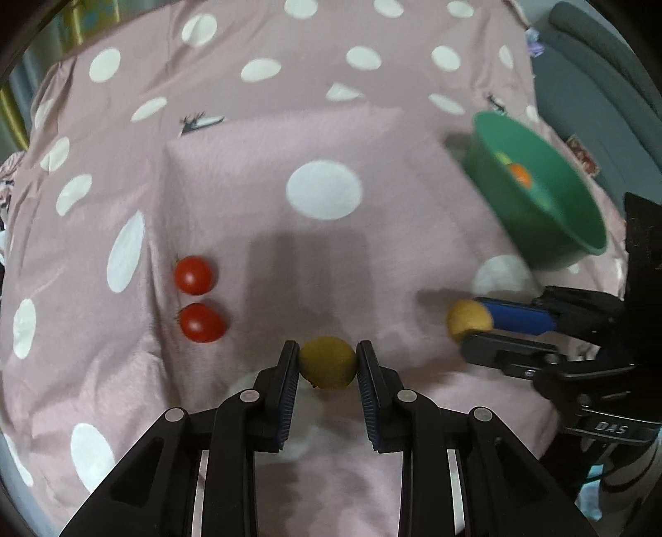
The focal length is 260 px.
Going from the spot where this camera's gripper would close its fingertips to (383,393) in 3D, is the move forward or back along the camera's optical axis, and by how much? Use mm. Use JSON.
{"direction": "back", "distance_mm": 49}

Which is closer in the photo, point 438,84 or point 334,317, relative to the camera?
point 334,317

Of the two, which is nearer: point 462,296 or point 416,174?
point 462,296

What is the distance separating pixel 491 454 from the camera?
4.6 centimetres

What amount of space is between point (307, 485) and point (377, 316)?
127 millimetres

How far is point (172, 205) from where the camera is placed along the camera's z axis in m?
0.180

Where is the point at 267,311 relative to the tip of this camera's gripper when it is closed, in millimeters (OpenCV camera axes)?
(-44, -14, 48)

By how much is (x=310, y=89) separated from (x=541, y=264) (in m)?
0.399

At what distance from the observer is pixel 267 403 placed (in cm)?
7.6

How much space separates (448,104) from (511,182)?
0.322m

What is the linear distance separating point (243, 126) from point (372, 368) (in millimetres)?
269

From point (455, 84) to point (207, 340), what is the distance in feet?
2.122

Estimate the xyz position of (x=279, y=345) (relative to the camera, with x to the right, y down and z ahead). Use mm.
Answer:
(-34, 43, 169)

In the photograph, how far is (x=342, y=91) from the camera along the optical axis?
0.287 m

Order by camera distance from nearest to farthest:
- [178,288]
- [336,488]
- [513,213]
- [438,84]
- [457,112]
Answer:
[336,488], [178,288], [513,213], [457,112], [438,84]

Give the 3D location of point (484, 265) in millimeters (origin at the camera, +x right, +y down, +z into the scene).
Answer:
(132, -14, 187)

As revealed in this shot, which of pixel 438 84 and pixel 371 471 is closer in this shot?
pixel 371 471

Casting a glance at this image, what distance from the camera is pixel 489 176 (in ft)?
0.606

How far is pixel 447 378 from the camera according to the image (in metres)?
0.152

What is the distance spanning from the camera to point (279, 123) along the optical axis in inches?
9.46

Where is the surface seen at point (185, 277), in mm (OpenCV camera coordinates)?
(-99, -3, 158)

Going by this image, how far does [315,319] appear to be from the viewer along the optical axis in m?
0.179

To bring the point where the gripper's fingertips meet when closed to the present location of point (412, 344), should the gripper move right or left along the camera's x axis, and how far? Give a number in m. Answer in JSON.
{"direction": "right", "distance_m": 0.060}

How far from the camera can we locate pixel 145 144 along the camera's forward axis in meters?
0.243

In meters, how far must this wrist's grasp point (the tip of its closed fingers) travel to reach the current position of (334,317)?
0.052

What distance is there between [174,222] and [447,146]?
0.336m

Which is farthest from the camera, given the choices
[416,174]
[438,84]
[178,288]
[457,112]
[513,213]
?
[438,84]
